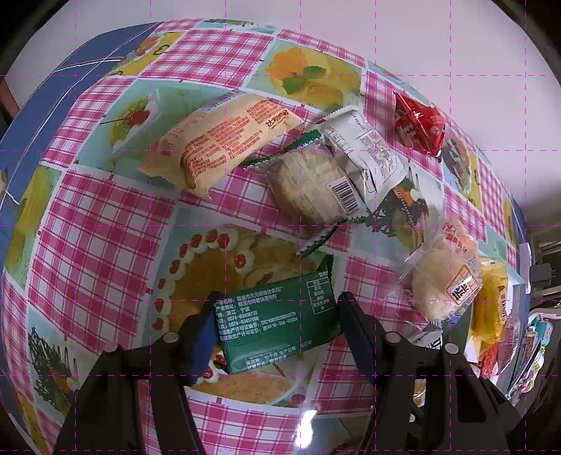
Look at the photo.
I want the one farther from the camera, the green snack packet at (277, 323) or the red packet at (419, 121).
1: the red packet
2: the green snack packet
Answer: 1
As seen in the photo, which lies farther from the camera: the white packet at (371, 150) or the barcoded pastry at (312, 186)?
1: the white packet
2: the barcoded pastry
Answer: 1
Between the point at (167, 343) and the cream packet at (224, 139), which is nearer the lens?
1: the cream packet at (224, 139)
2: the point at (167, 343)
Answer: 2
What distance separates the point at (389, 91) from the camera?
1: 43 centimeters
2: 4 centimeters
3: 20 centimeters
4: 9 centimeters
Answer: 3
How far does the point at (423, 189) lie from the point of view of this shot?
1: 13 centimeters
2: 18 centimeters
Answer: 2
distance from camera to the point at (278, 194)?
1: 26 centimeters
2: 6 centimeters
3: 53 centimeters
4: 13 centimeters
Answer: 4
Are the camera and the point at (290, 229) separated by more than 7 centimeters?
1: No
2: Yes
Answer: 2
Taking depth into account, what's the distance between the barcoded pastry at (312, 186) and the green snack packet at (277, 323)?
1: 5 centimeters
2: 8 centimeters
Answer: 2
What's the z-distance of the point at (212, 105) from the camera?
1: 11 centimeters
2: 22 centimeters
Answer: 1
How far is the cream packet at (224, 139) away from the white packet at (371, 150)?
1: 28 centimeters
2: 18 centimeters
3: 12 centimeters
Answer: 3
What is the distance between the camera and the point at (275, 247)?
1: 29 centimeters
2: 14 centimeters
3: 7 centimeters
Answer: 2
